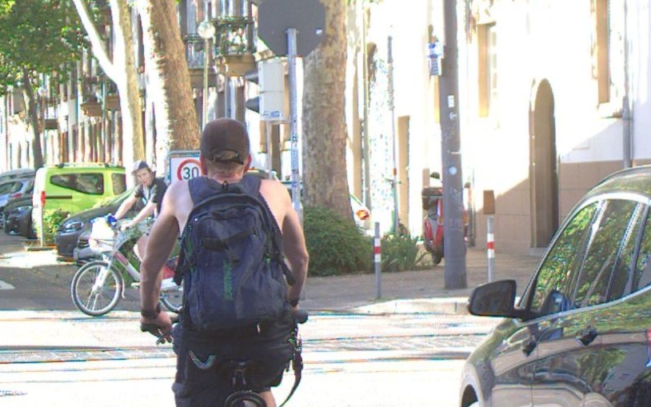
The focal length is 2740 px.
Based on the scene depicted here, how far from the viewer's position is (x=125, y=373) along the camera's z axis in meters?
23.0

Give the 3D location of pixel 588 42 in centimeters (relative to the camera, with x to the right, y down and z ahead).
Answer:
(402, -245, 4235)

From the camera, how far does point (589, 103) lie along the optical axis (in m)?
42.3

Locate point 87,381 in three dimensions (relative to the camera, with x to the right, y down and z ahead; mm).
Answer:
(-1925, 1438, 22145)

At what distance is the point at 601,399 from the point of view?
852 centimetres

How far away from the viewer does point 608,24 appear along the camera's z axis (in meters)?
41.2

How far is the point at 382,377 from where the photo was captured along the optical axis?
21.8 metres

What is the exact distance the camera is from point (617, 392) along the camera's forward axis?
8889mm

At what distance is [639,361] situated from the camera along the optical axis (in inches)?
342

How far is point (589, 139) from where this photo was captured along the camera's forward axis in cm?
4232

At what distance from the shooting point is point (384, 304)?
33968 millimetres
